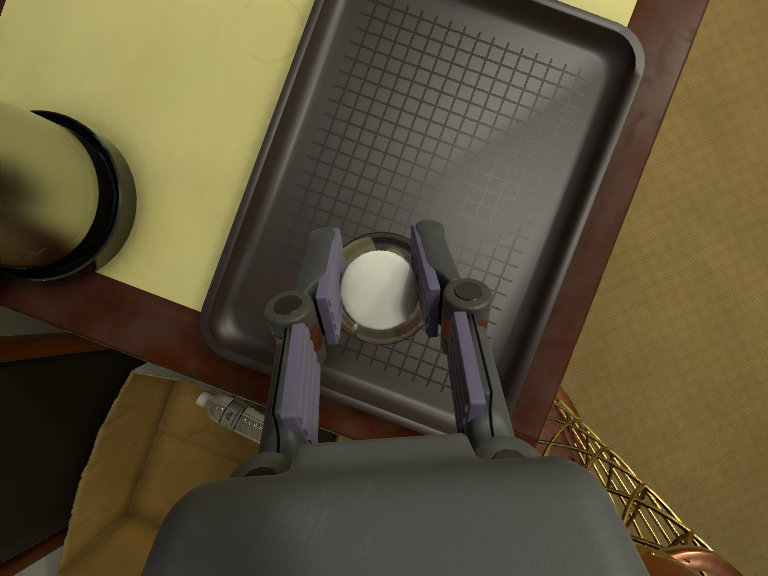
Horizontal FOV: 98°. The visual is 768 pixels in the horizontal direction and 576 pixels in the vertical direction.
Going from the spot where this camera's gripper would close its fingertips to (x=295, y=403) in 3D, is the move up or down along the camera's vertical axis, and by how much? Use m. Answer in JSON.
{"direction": "down", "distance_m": 0.035}

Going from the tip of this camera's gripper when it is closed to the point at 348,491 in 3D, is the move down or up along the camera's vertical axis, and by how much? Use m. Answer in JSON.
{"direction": "down", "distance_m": 0.039}

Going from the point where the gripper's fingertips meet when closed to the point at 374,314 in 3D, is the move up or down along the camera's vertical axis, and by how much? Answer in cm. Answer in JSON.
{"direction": "down", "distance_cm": 1.8}

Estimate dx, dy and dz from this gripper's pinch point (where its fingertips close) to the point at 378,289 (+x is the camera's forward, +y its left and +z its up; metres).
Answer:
(-0.006, 0.000, -0.009)

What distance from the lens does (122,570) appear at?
691mm

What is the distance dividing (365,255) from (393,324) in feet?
0.095

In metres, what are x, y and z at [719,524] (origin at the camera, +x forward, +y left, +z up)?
(1.250, -1.256, -0.885)

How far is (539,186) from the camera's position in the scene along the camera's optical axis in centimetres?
35.1

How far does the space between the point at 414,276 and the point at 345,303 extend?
0.095 feet

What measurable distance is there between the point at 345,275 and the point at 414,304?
1.15 inches

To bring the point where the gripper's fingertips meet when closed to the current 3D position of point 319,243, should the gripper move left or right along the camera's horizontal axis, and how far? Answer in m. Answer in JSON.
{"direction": "left", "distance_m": 0.023}

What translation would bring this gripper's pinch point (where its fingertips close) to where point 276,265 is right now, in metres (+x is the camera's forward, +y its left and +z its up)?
(0.220, 0.112, 0.016)

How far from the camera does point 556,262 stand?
1.111 ft

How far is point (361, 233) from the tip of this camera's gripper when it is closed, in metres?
0.224

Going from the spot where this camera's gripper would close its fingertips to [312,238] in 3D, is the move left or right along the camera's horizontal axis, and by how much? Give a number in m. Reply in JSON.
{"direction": "left", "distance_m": 0.026}

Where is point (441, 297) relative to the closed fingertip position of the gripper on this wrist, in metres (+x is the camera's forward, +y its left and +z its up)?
(-0.019, -0.022, -0.011)

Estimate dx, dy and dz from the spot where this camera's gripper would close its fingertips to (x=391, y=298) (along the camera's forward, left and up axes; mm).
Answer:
(-6, -5, -12)

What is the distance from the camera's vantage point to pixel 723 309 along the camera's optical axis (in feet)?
4.068

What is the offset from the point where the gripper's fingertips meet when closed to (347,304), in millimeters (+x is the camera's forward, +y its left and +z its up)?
(-6, 12, -14)

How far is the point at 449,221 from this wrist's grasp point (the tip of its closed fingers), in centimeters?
23.6
